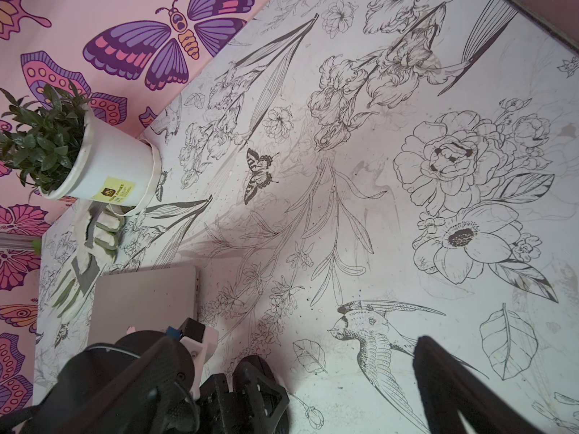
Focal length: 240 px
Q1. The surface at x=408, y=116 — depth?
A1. Approximately 29.5 cm

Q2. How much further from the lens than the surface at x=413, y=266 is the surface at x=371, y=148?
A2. Approximately 4.8 cm

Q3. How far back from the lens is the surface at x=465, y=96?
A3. Approximately 26.9 cm

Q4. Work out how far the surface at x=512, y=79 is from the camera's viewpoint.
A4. Approximately 25.0 cm

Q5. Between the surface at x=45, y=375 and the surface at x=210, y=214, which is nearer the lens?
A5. The surface at x=210, y=214

